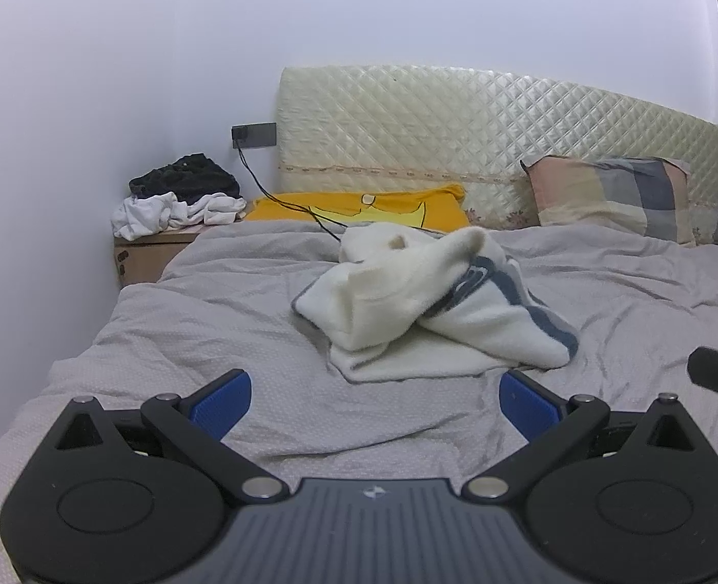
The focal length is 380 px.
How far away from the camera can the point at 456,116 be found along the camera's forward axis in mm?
1168

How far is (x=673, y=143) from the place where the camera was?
1.031 m

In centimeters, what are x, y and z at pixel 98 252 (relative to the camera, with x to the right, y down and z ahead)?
(-85.4, -12.4, 105.0)

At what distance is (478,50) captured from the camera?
1.116 m

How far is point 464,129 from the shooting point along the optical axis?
1.180 metres

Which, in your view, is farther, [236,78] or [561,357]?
[236,78]

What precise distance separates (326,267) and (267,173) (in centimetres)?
74.5

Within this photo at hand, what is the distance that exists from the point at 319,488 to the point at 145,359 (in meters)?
0.547

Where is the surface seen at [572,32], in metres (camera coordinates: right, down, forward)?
(0.776, -0.961, 1.024)

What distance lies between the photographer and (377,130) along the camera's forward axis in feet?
3.973

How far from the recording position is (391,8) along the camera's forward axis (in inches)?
43.20

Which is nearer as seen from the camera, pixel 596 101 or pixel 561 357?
pixel 561 357

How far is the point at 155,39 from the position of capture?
109.4 cm

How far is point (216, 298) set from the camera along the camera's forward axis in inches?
26.55

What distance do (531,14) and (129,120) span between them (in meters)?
1.493

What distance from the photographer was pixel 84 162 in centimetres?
91.8

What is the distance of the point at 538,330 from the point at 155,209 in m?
1.085

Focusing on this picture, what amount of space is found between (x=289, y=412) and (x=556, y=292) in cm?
54.4

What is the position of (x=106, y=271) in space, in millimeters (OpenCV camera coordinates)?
(-852, -65, 1104)

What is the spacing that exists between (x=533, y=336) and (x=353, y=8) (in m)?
1.268

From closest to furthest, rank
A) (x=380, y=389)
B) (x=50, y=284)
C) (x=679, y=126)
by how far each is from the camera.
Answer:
(x=380, y=389) < (x=50, y=284) < (x=679, y=126)

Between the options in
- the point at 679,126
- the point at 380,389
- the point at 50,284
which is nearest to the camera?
the point at 380,389

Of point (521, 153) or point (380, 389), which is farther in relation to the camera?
point (521, 153)
